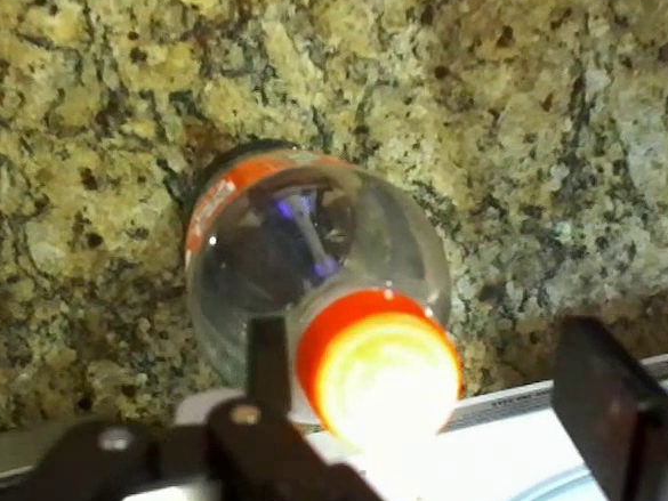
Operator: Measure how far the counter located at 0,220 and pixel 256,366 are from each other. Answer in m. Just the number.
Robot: 0.246
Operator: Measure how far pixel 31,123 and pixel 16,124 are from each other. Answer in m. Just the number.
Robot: 0.006
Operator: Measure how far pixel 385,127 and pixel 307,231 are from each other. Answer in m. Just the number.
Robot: 0.173
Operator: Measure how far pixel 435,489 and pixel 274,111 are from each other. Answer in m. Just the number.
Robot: 0.174
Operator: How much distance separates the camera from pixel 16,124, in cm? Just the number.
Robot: 34.4
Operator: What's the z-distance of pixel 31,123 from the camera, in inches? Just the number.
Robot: 13.6
